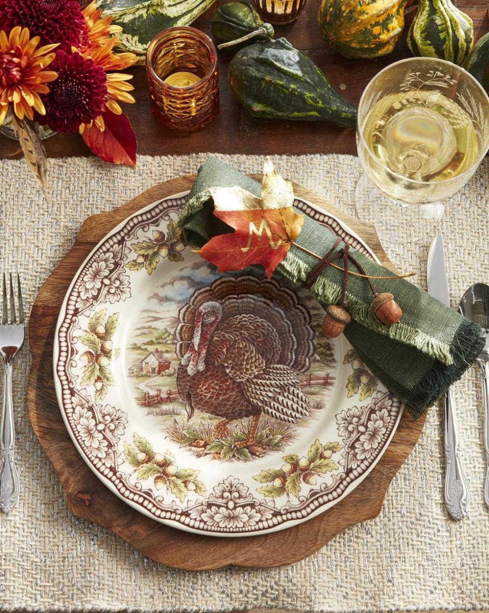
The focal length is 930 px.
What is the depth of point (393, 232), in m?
0.785
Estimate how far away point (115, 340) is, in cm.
75.3
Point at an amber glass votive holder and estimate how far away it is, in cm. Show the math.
Location: (183, 60)
Endpoints: (179, 27), (187, 131)
Size in the image = √((187 - 179)² + (131 - 27)²) = 104 px
Real size ≈ 8.7 cm
Distance = focal length × real size / size in the image = 930 × 8.7 / 104 = 77.8 cm
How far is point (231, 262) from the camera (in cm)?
71.1
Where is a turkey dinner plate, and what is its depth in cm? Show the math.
Location: (213, 386)
Endpoints: (73, 283), (353, 486)
Size in the image = √((353 - 73)² + (486 - 283)²) = 346 px
Real size ≈ 27.6 cm
Distance = focal length × real size / size in the image = 930 × 27.6 / 346 = 74.2 cm
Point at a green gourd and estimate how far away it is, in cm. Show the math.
Location: (286, 86)
Endpoints: (232, 60), (355, 117)
Size in the image = √((355 - 232)² + (117 - 60)²) = 136 px
Real size ≈ 11.4 cm
Distance = focal length × real size / size in the image = 930 × 11.4 / 136 = 78.0 cm
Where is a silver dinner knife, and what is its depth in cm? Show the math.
Location: (450, 413)
Endpoints: (435, 236), (457, 518)
Size in the image = √((457 - 435)² + (518 - 236)²) = 283 px
Real size ≈ 22.5 cm
Distance = focal length × real size / size in the image = 930 × 22.5 / 283 = 73.9 cm
